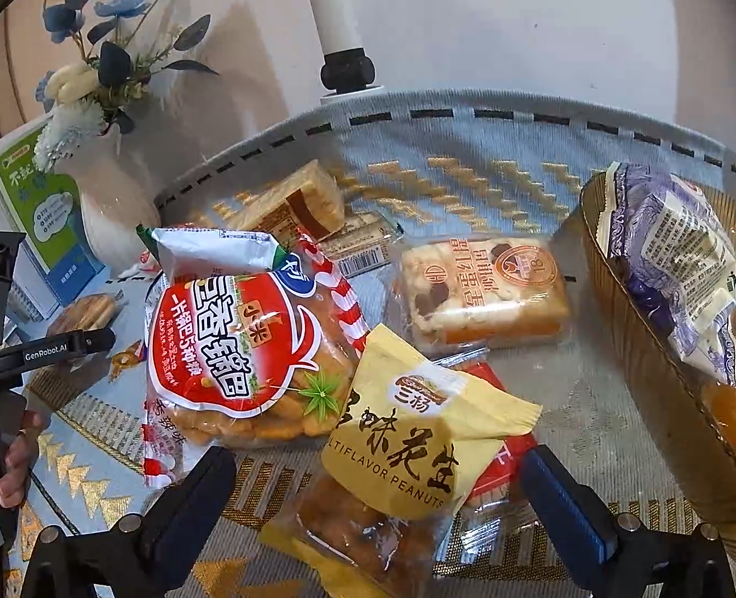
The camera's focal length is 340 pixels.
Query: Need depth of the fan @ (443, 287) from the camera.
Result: no fan in this image
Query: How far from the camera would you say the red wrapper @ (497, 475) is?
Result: 4.0 in
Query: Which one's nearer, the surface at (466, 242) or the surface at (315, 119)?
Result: the surface at (466, 242)
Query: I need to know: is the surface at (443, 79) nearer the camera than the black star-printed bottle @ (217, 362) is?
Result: not in view
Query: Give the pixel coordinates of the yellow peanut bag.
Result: (404, 447)
